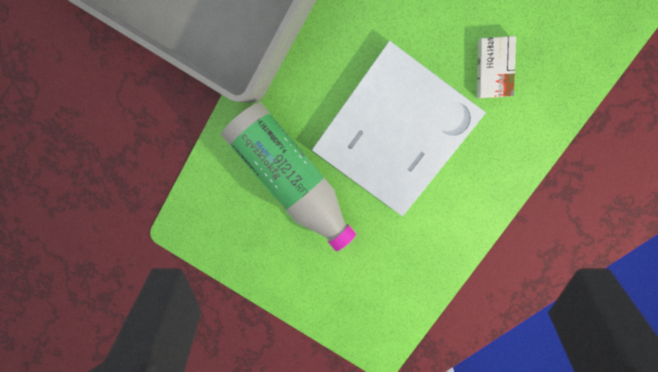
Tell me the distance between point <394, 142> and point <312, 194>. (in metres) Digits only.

0.105

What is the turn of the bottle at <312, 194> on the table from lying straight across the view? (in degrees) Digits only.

50

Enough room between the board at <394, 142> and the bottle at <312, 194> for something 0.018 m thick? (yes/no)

no

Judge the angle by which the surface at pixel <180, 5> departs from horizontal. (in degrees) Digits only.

0

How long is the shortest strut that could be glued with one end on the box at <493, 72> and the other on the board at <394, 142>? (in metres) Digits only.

0.008

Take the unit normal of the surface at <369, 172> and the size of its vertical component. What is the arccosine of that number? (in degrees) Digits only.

0

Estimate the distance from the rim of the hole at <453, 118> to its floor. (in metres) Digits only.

0.005

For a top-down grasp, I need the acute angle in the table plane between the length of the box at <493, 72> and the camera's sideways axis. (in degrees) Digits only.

87

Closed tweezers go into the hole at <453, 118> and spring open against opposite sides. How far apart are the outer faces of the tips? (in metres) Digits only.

0.034

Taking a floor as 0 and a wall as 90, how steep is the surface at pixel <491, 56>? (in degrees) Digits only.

0

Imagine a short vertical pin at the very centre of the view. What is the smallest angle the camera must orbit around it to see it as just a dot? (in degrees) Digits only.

12

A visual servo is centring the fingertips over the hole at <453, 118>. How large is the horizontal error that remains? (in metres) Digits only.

0.097

